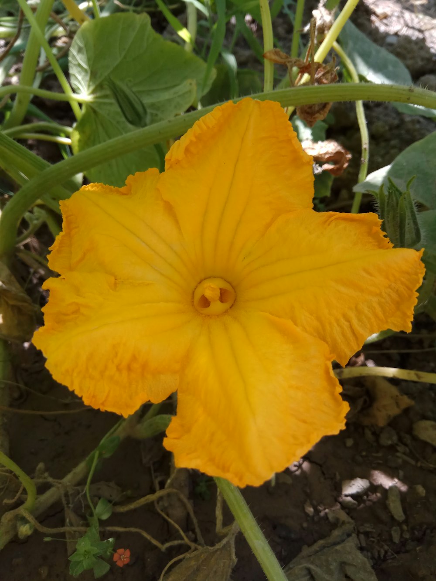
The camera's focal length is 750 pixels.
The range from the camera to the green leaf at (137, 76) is 0.44 m.
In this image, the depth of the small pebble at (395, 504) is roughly 0.39 m.
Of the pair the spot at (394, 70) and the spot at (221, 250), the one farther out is the spot at (394, 70).
